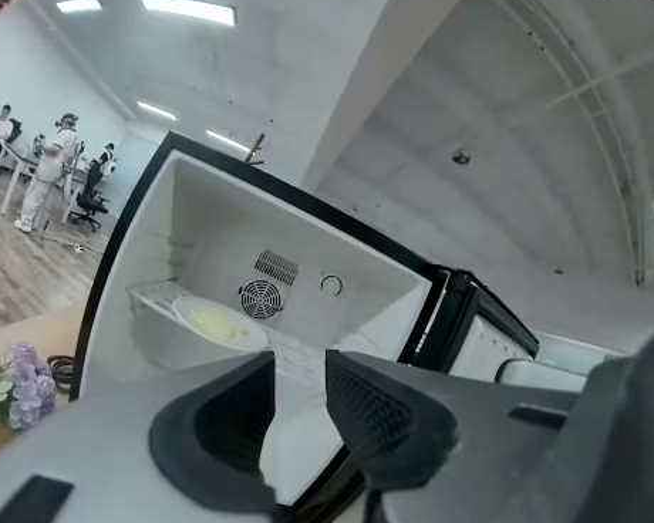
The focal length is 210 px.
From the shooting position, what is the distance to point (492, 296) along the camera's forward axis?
24.6 centimetres

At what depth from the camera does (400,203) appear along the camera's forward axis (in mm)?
4457

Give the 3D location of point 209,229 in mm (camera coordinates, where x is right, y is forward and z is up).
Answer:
(-234, 387, 64)

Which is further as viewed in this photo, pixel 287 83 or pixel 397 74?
pixel 287 83

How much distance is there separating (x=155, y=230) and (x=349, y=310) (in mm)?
380

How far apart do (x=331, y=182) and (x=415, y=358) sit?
484.7 cm

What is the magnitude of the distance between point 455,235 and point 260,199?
5289 mm

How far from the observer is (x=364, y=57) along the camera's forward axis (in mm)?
757

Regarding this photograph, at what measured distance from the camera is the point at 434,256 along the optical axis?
18.480ft

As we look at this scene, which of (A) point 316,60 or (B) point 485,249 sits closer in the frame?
(A) point 316,60

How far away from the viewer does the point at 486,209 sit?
3382 mm

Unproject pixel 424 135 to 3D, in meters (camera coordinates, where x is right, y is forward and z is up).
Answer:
(1.411, 2.658, 1.739)

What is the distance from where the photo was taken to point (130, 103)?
3.080m

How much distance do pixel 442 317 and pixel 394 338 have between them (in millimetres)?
68

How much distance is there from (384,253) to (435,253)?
6.146 meters

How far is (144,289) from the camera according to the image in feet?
0.820

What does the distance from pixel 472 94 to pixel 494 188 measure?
1.642 meters

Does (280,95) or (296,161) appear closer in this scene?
(280,95)

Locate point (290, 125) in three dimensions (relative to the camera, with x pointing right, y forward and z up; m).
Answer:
(-0.646, 3.644, 2.625)

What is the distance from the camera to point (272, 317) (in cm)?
41.5

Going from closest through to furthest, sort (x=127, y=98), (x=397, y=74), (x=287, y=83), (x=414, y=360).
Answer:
(x=414, y=360), (x=397, y=74), (x=287, y=83), (x=127, y=98)

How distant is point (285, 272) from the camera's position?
0.429 meters

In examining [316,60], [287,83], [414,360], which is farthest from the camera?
[287,83]
